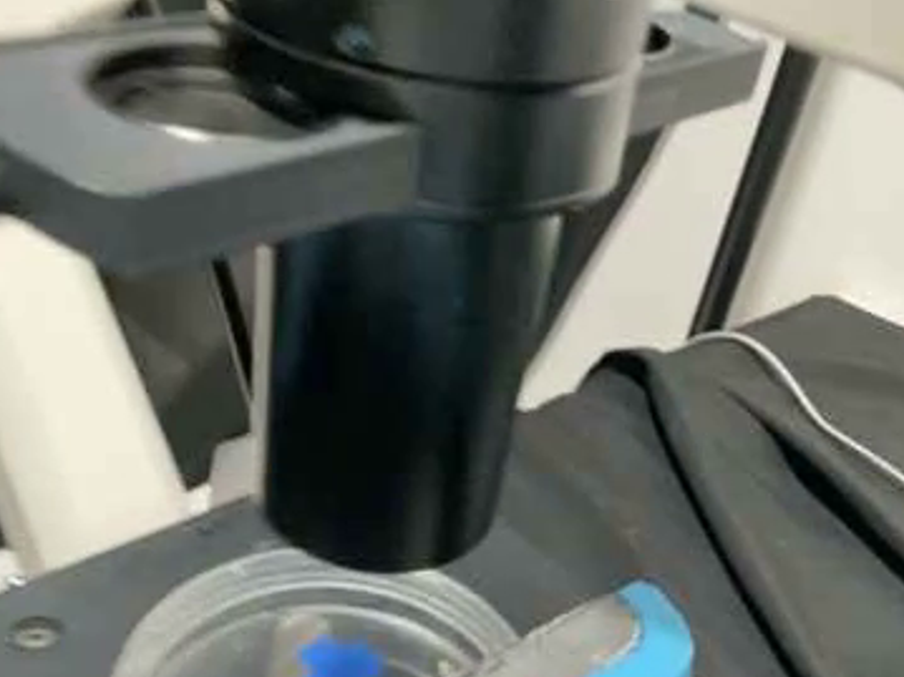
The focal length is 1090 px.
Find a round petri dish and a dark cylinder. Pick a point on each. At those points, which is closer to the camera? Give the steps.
Round petri dish: pixel (278, 650), depth ≈ 26.5 cm
Dark cylinder: pixel (401, 315), depth ≈ 16.7 cm
Comparison: 16.7 < 26.5
Closer to the camera: dark cylinder
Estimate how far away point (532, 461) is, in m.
0.70
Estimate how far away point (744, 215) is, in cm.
99.2
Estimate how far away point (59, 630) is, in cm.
27.4
